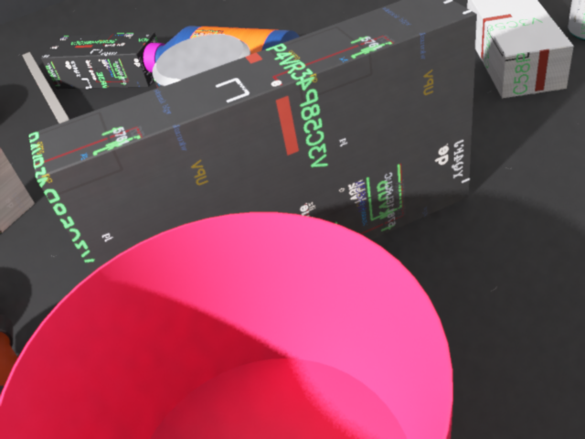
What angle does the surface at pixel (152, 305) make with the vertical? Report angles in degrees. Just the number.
3

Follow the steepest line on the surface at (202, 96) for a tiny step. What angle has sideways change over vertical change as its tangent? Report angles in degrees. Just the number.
90

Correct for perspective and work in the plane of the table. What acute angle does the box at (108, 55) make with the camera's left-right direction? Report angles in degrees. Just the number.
13

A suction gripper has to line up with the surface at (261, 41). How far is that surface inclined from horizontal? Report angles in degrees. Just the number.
18

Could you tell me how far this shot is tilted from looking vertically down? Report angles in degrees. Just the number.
48

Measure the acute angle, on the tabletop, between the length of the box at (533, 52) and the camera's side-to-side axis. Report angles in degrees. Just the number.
89

